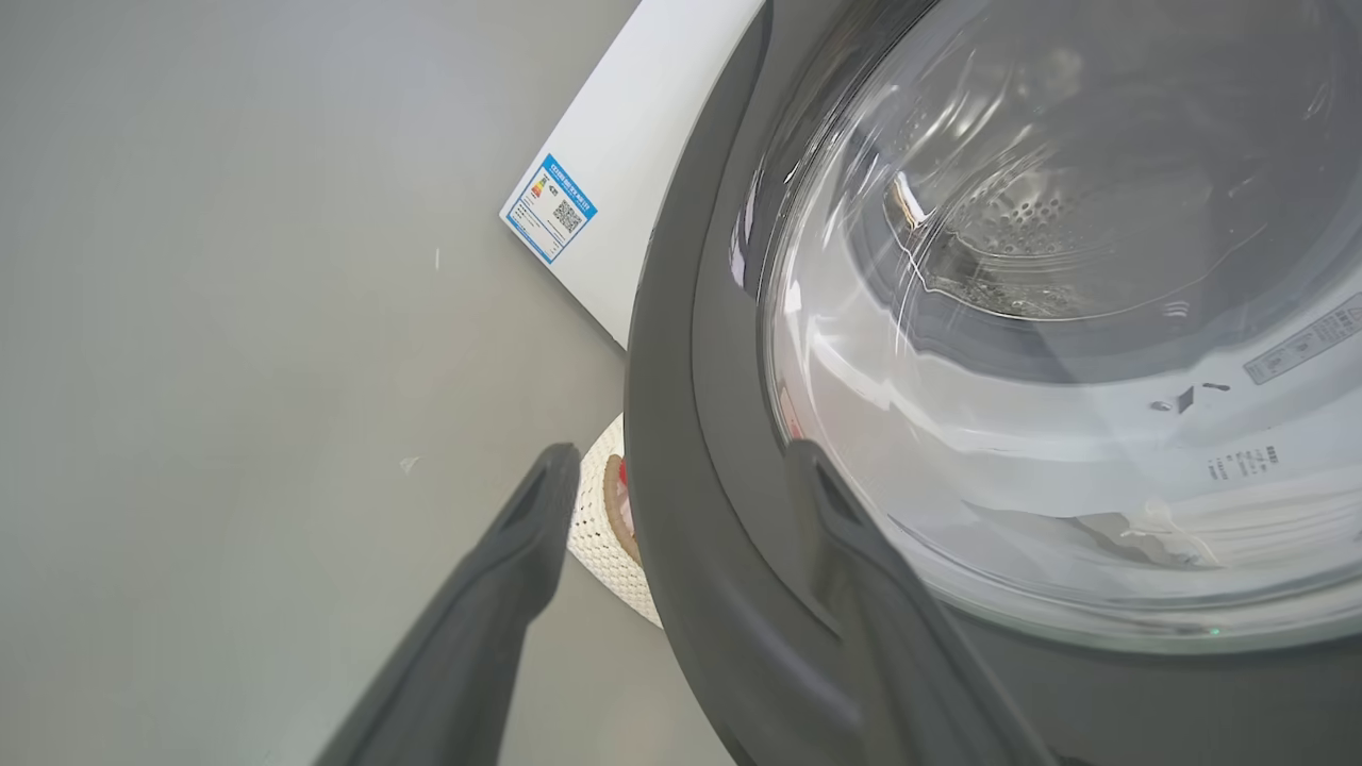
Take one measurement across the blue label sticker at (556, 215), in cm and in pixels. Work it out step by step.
Actual size ≈ 7.2 cm
Endpoints: (525, 189), (577, 233)
Size in the image = √((577 - 525)² + (233 - 189)²) = 68 px
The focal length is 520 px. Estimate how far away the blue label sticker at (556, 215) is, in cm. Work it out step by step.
Distance = focal length × actual size / size in the image = 520 × 7.2 / 68 = 55.1 cm
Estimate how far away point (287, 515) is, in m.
0.406
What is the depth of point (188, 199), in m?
0.422
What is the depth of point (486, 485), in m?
0.514
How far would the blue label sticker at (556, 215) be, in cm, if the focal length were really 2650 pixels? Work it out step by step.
Distance = focal length × actual size / size in the image = 2650 × 7.2 / 68 = 280.6 cm
